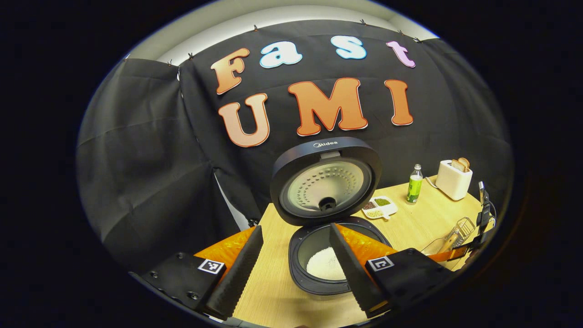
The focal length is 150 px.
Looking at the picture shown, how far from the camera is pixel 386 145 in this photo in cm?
63.3

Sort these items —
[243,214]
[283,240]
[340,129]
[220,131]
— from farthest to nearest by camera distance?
[243,214]
[220,131]
[340,129]
[283,240]

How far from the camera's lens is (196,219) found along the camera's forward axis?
2.138ft

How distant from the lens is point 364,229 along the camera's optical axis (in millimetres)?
299

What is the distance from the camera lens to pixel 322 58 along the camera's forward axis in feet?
1.77

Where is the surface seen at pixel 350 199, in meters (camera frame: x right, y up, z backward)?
(0.140, -0.090, -0.321)

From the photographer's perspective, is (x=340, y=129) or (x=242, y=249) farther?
(x=340, y=129)

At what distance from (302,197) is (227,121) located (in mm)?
732

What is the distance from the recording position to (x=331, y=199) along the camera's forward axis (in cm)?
31.6

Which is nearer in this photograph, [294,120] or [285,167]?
[285,167]

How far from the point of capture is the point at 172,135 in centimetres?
60.6

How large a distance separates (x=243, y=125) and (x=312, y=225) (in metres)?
0.69

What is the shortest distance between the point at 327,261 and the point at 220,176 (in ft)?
3.01

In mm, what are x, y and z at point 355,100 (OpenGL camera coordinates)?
(302, 359, -587)

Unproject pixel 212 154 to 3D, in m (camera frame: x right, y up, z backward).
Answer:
(-0.547, 0.089, -0.888)

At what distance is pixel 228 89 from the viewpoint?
694mm

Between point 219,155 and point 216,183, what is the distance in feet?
0.76

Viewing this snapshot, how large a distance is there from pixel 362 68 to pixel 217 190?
125.6 centimetres

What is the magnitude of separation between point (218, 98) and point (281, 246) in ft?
3.14

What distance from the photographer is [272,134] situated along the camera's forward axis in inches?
29.52

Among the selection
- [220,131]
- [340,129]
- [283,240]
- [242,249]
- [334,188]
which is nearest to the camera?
[242,249]

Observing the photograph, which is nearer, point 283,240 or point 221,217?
point 283,240

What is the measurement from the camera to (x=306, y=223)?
0.36 metres
